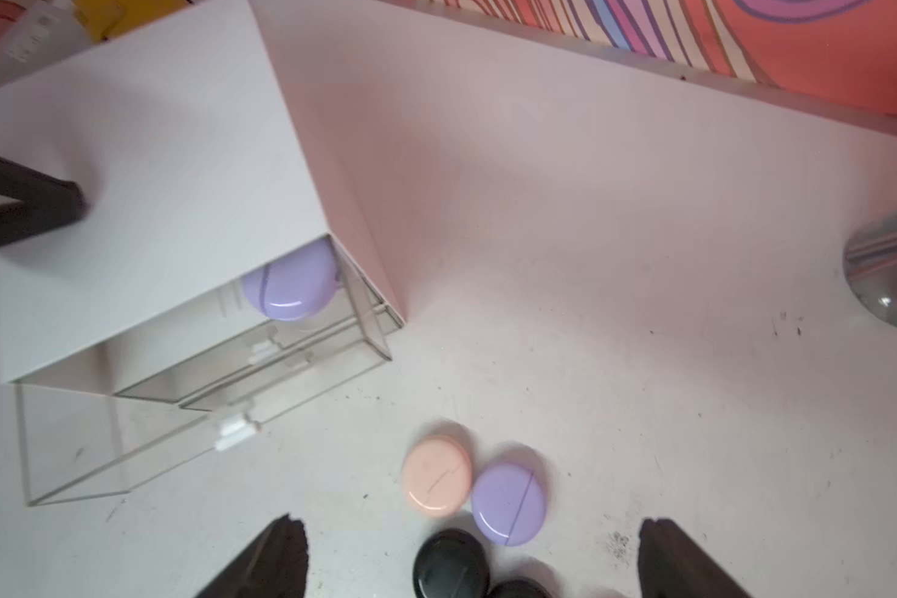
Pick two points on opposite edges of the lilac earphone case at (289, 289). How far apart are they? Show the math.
Physical size ≈ 4.5 cm
Endpoints: (254, 307), (337, 266)
Size in pixels = √((337 − 254)² + (307 − 266)²) = 93 px
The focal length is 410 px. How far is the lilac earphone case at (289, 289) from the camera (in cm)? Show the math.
Distance = focal length × physical size / size in pixels = 410 × 4.5 / 93 = 19.8 cm
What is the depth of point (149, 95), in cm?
22.0
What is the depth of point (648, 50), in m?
0.41
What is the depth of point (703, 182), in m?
0.36
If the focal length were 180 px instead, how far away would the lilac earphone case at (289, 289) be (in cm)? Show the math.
Distance = focal length × physical size / size in pixels = 180 × 4.5 / 93 = 8.7 cm
